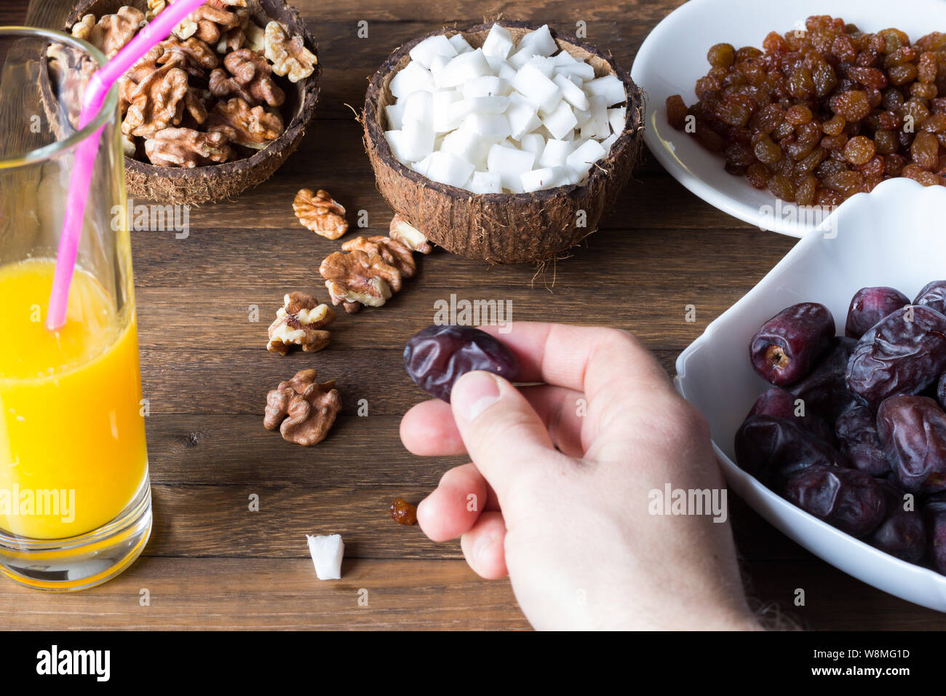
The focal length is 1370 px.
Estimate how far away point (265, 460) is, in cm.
53.4
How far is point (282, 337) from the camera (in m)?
0.556
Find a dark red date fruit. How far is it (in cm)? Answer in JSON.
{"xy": [454, 357], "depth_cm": 47.4}
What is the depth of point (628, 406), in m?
0.458
